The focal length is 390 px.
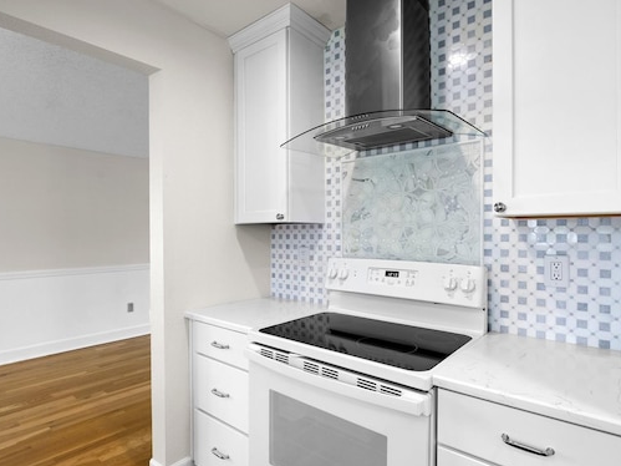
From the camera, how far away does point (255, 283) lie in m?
2.40

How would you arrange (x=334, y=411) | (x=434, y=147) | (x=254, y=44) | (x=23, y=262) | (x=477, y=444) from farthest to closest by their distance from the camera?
(x=23, y=262)
(x=254, y=44)
(x=434, y=147)
(x=334, y=411)
(x=477, y=444)

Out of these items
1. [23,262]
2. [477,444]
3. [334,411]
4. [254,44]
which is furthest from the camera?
[23,262]

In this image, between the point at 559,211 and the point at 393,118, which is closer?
the point at 559,211

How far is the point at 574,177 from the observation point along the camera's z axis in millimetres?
1227

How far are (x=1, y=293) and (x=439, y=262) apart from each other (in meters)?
4.01

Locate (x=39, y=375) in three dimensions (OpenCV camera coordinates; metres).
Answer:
(-2.40, 1.26, 3.25)

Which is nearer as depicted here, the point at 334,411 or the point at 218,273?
the point at 334,411

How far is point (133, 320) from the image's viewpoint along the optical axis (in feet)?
14.9

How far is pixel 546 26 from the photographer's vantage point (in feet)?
4.18

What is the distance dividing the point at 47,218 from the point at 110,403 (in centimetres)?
224

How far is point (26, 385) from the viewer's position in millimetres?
3037

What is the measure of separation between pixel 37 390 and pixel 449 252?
326 centimetres

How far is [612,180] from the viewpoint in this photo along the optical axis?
1172mm

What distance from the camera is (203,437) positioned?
1914mm

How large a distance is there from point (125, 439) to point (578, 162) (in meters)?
2.66

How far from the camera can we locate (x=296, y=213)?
205cm

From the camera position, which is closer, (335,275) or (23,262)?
(335,275)

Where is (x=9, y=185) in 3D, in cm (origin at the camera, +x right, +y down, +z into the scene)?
(-300, -48, 365)

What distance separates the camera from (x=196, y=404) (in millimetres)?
1966

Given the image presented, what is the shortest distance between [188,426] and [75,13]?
6.63 ft

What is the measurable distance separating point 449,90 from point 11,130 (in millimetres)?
3913

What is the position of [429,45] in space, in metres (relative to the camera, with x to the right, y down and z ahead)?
(0.53, -0.85, 1.79)
